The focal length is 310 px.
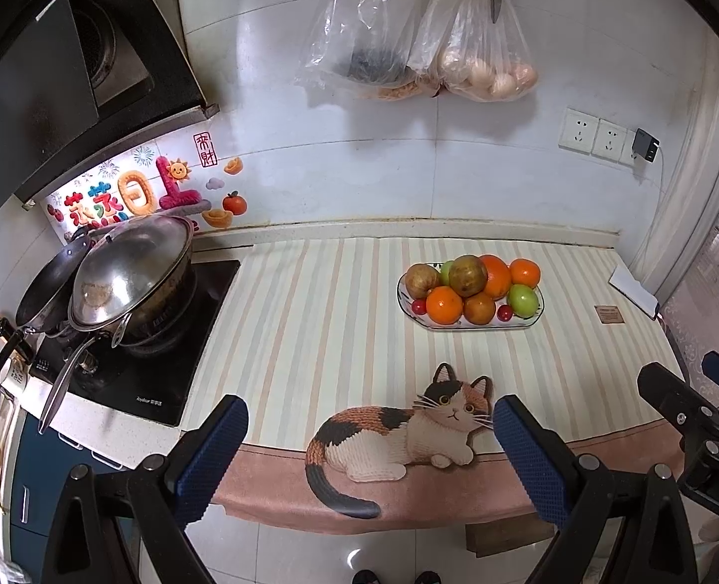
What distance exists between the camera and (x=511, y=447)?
0.088m

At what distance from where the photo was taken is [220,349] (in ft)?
1.671

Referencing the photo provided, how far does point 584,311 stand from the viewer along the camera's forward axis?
497 millimetres

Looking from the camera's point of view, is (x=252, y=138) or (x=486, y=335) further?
(x=252, y=138)

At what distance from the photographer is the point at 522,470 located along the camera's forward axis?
79 millimetres

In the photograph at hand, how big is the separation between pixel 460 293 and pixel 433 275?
2.28 inches

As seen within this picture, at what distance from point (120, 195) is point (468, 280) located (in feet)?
2.817

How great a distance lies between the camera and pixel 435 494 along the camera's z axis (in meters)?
0.321

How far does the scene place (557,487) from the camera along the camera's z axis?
58 millimetres

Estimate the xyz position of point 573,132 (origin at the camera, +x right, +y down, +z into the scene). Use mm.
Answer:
(430, -333, 446)

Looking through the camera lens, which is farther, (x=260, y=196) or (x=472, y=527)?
(x=472, y=527)

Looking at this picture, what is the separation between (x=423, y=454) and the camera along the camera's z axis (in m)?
0.362

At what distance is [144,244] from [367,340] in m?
0.448

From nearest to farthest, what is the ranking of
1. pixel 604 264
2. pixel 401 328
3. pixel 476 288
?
pixel 476 288 → pixel 401 328 → pixel 604 264

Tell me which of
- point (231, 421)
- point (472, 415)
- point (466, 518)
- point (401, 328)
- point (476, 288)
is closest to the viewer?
point (231, 421)

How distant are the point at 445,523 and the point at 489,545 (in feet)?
2.002

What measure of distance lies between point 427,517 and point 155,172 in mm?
853

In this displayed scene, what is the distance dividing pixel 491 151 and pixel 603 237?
418 millimetres

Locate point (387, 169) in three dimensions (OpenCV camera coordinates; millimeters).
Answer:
(55, -246, 577)

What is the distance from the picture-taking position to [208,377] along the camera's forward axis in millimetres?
467

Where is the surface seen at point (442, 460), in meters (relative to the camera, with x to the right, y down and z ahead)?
(0.110, 0.223, 0.352)

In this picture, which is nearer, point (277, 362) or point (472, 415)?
point (472, 415)

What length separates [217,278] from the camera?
638 mm
